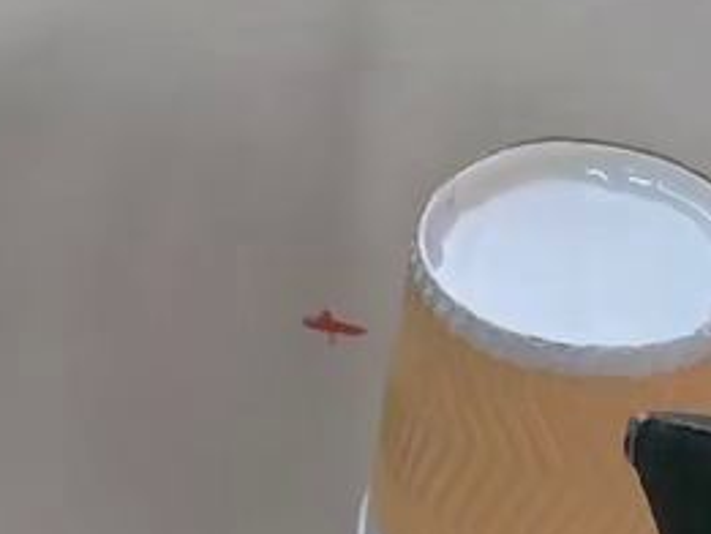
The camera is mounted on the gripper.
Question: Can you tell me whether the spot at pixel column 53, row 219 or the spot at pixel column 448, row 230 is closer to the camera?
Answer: spot at pixel column 448, row 230

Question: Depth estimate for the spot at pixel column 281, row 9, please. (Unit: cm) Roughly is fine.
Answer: 41

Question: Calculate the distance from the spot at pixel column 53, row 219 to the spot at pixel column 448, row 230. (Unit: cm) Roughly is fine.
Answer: 17

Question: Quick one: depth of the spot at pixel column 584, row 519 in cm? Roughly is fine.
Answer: 17

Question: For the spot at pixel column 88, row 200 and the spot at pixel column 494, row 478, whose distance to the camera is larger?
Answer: spot at pixel column 88, row 200

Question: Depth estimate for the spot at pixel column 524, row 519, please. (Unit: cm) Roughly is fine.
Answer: 18

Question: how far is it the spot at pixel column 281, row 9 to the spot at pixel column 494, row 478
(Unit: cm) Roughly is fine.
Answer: 27

